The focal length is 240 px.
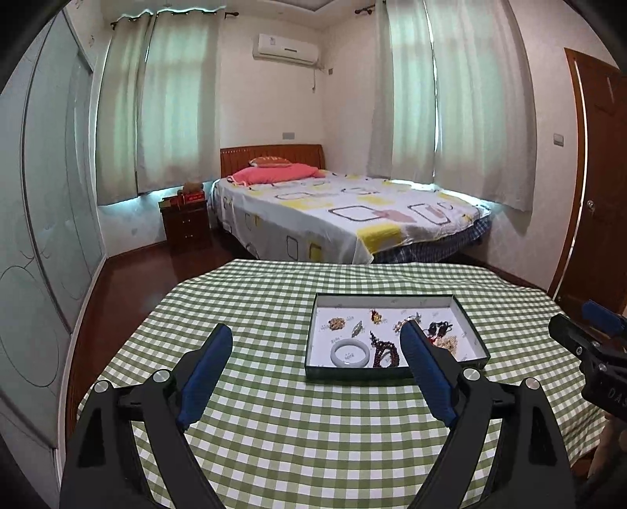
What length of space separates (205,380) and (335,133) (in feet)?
10.194

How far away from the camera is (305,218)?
101.0 cm

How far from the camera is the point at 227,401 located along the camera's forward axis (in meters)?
0.310

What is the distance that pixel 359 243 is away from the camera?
0.787 metres

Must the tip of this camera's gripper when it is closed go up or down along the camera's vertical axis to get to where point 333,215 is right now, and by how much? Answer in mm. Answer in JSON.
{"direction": "up", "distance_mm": 231}

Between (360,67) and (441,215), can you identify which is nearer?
(441,215)

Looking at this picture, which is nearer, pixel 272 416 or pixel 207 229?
pixel 272 416

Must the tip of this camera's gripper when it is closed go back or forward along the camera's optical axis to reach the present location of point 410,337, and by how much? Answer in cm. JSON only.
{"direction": "back", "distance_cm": 2.7}

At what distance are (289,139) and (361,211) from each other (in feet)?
7.118

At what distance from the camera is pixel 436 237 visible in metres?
1.081

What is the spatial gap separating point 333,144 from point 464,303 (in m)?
2.767

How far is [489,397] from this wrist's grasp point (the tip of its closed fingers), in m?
0.095

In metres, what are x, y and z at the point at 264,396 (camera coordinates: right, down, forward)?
(-0.081, 0.208, 0.326)

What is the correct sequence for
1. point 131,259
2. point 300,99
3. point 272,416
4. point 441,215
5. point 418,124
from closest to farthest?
point 272,416, point 441,215, point 418,124, point 131,259, point 300,99

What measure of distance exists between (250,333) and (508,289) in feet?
2.434

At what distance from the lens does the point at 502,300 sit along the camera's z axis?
0.526 meters

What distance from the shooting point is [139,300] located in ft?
4.423

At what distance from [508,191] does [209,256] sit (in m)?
2.512

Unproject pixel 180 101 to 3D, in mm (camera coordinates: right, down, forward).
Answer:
(-1373, -1621, 1724)

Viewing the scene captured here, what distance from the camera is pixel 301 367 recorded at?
0.384m

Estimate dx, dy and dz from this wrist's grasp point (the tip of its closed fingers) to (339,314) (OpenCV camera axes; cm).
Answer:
(5.0, 7.9, 38.5)

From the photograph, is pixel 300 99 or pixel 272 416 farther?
pixel 300 99

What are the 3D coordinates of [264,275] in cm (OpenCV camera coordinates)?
(-14.9, 3.8, 67.0)

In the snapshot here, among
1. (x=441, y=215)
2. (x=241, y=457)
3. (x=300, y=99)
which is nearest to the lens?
(x=241, y=457)

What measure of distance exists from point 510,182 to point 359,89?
6.222 ft

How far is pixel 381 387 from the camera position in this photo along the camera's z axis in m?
0.340

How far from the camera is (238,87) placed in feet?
6.842
